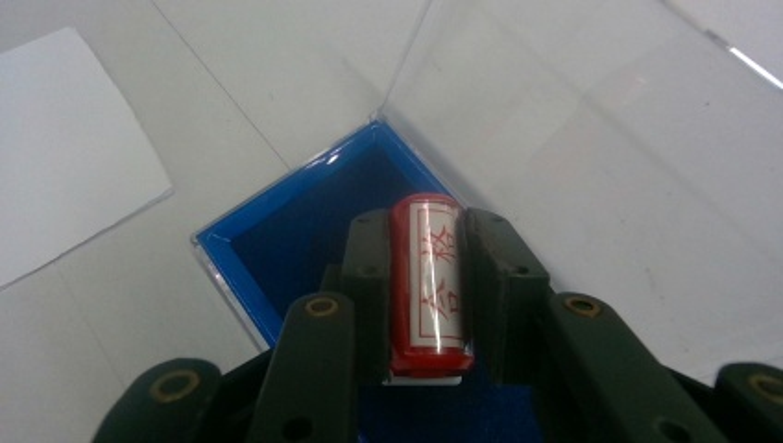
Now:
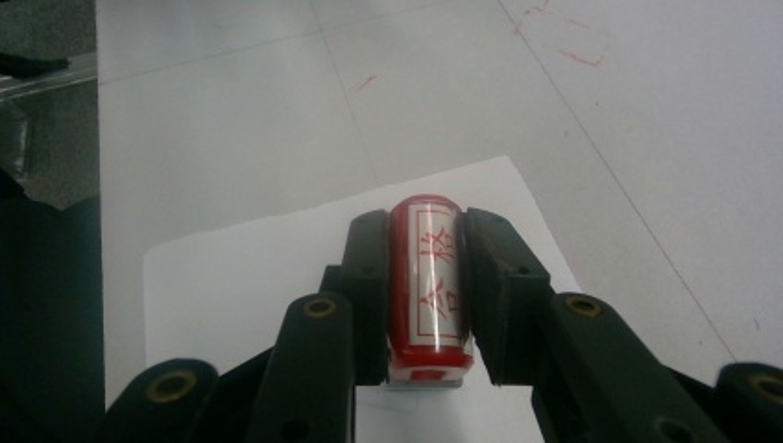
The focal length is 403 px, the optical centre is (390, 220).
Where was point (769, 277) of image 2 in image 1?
[286, 64]
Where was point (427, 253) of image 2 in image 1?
moved
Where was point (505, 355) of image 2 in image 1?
on the gripper
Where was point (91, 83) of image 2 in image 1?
out of view
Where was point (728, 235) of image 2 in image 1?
[259, 42]
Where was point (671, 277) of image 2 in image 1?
[211, 83]
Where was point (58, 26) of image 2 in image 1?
out of view
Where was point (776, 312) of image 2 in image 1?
[288, 85]
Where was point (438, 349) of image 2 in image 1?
moved
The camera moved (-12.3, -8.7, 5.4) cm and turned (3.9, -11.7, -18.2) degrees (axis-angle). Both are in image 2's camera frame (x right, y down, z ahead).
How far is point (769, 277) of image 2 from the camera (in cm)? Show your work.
In image 1: (286, 64)
Lens distortion: small
Corrected for the turn = (286, 64) rotated by (-3.9, 11.7, 18.2) degrees = (418, 86)
Shift in x = 418 − 769 = -351 px
Pixels from centre = 418 − 390 = 28 px
Depth = (focal length × move right − pixels from centre × move ahead) / shift = (403 × (-12.3) − 28 × 5.4) / (-351) = (-4956.9 − 151.2) / (-351) = -5108.1 / (-351) = 14.6 cm
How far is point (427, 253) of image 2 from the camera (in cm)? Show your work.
In image 1: it moved, so can't triangulate
Depth by eye ≈ 7.7 cm
